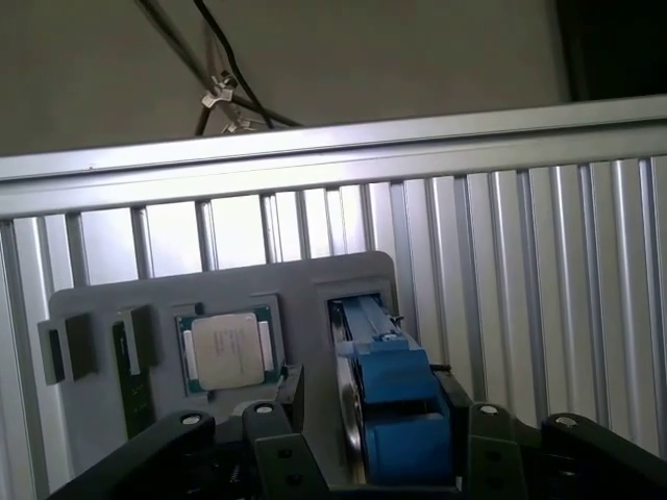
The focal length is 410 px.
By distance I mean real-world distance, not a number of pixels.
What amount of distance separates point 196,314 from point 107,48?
1.08 m

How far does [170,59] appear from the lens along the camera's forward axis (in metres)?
1.03

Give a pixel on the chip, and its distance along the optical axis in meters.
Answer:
(228,349), 0.234 meters

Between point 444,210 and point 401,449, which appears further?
point 444,210

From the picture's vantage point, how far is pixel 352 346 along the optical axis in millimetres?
135

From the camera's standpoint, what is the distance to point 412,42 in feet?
3.44

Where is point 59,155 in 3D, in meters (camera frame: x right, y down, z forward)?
(-0.166, -0.061, 0.248)

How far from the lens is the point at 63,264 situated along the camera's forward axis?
0.811 feet

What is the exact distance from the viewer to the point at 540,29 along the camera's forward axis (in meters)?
1.07

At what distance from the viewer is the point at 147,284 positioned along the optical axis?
24.3 centimetres

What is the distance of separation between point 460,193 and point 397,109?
0.85m

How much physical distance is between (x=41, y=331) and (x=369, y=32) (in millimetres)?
1054

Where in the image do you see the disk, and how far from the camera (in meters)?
(391,379), 0.119 meters

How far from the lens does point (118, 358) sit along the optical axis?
0.22 metres

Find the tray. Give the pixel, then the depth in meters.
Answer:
(313, 282), 0.247 meters

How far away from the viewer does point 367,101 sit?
1040 mm

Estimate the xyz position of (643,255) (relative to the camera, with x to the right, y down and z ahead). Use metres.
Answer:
(0.201, 0.000, 0.264)

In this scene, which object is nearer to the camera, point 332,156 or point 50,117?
point 332,156

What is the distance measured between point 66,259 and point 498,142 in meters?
0.28

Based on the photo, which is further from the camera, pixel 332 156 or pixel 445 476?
pixel 332 156
